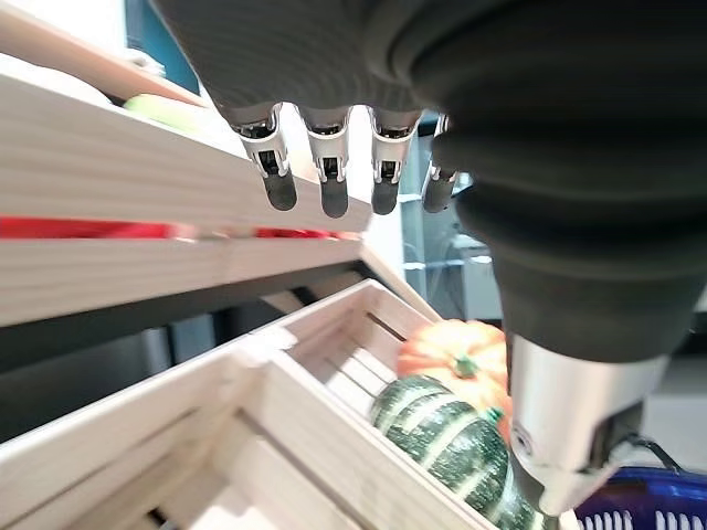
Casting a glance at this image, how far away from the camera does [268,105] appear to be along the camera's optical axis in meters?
0.098

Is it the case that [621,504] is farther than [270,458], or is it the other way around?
[621,504]

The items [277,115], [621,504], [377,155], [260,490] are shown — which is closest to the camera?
[277,115]

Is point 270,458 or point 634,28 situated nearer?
point 634,28

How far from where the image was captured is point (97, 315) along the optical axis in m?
0.220

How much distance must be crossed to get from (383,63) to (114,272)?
0.741 feet

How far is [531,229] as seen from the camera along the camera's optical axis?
0.062 m

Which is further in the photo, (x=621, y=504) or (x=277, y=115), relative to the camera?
(x=621, y=504)

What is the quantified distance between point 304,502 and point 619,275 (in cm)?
36.9

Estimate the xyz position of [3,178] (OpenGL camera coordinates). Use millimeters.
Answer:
(-158, 48, -151)

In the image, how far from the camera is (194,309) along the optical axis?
0.296 m

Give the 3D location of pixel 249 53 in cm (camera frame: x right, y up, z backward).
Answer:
(-2.2, 4.5, -6.7)

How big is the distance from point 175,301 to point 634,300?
0.290 m

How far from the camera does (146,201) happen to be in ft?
0.715

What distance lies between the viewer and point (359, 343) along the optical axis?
0.665m

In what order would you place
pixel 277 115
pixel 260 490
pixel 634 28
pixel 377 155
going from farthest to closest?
pixel 260 490 → pixel 377 155 → pixel 277 115 → pixel 634 28

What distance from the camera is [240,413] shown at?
0.334 m

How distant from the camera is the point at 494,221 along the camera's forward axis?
0.066 m

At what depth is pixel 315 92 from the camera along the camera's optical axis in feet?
0.248

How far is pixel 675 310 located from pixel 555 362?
2.4 centimetres

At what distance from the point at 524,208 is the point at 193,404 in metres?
0.284

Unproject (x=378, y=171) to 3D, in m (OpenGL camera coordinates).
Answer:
(0.008, 0.056, -0.167)

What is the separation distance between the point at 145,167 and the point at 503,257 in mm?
222
